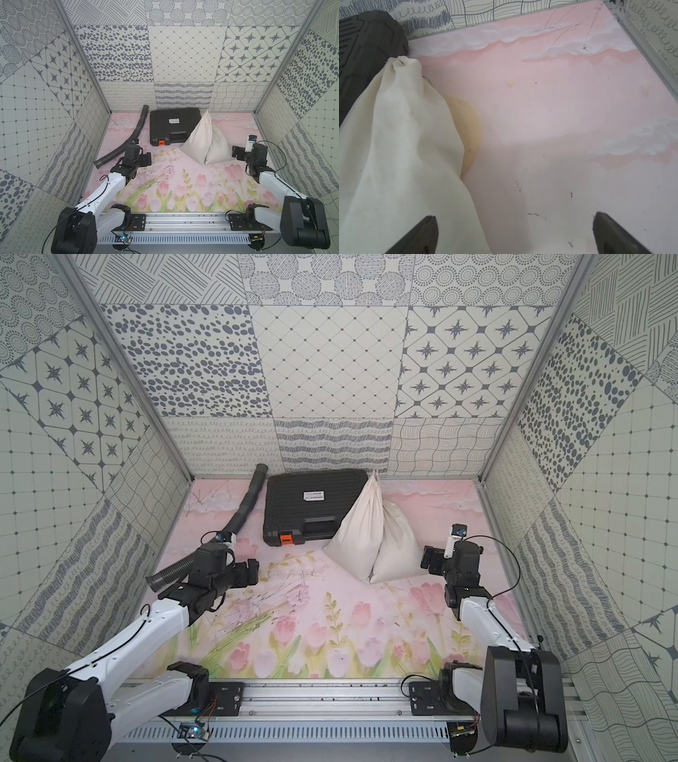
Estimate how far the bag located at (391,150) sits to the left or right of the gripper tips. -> 9.4 cm to the left
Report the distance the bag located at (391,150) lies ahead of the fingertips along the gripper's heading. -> 4.5 cm
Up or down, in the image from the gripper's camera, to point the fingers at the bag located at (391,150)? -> up
